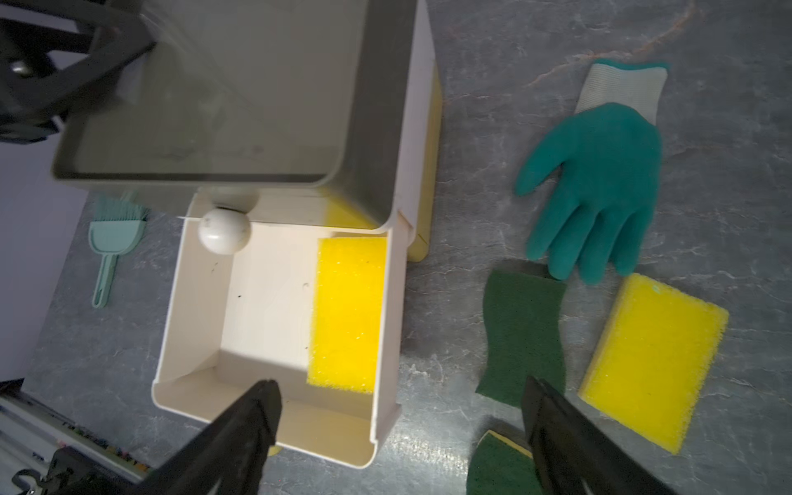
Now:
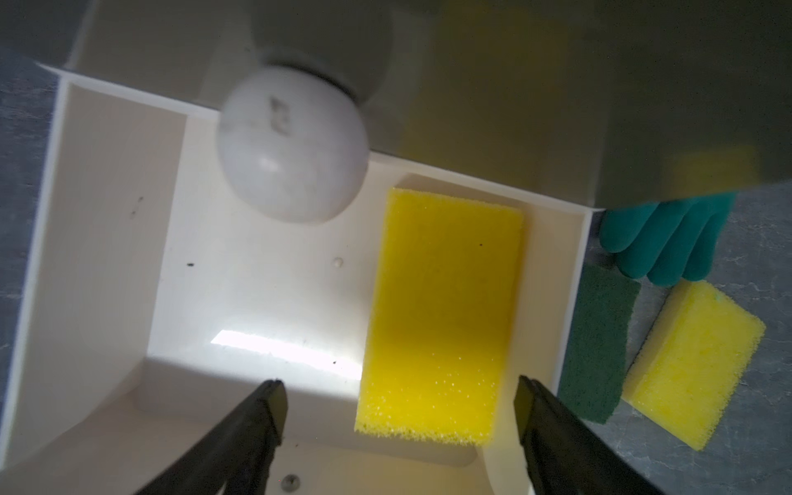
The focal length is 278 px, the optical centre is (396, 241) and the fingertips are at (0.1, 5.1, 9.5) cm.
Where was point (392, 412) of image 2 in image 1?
[327, 371]
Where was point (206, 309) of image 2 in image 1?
[246, 320]
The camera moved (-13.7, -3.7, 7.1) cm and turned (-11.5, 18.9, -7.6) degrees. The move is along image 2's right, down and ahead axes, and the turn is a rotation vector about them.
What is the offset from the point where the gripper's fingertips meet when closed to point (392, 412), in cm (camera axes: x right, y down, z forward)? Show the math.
Same point in image 1: (327, 371)
Lens distortion: small
Corrected for the turn = (327, 371) rotated by (11.5, -18.9, 7.6) degrees = (211, 305)
Disparity in x = 211 - 392 = -181 px
Pixels from centre = 211 - 396 = -185 px
Depth = (focal length * move right - pixels from centre * move ahead) / disparity = (278 * (-13.7) - (-185) * 7.1) / (-181) = (-3808.6 - (-1313.5)) / (-181) = -2495.1 / (-181) = 13.8 cm
Right of the camera ~ -0.2 cm
Down from the camera ~ 7.9 cm
From the fingertips = (right, down, depth) - fingertips = (-0.2, 7.9, 13.8) - (0.1, 5.1, 9.5) = (-0.3, 2.8, 4.3) cm
Is that point where the fingertips would close? no
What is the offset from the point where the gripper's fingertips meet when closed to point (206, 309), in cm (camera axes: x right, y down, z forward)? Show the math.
Same point in image 1: (246, 320)
Lens distortion: small
Corrected for the turn = (246, 320) rotated by (11.5, -18.9, 7.6) degrees = (96, 244)
Disparity in x = 96 - 206 = -110 px
Pixels from centre = 96 - 396 = -300 px
Depth = (focal length * move right - pixels from centre * move ahead) / disparity = (278 * (-13.7) - (-300) * 7.1) / (-110) = (-3808.6 - (-2130)) / (-110) = -1678.6 / (-110) = 15.3 cm
Right of the camera ~ -10.6 cm
Down from the camera ~ 3.5 cm
From the fingertips = (right, down, depth) - fingertips = (-10.6, 3.5, 15.3) - (0.1, 5.1, 9.5) = (-10.7, -1.6, 5.8) cm
Is that point where the fingertips would close? no
